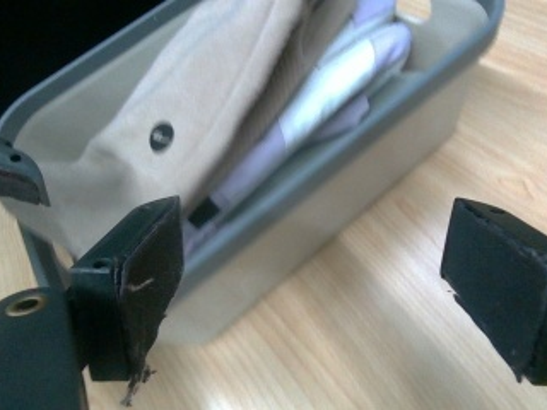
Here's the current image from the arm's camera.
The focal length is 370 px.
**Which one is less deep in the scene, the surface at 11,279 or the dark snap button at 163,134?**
It looks like the dark snap button at 163,134 is nearer.

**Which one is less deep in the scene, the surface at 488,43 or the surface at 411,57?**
It looks like the surface at 488,43 is nearer.

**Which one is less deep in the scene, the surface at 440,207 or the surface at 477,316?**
It looks like the surface at 477,316 is nearer.

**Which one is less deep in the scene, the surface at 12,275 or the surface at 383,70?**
It looks like the surface at 383,70 is nearer.

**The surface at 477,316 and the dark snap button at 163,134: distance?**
approx 145 mm

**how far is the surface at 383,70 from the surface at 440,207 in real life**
approx 90 mm

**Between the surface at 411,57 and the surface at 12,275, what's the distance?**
Best guess: 336 mm.

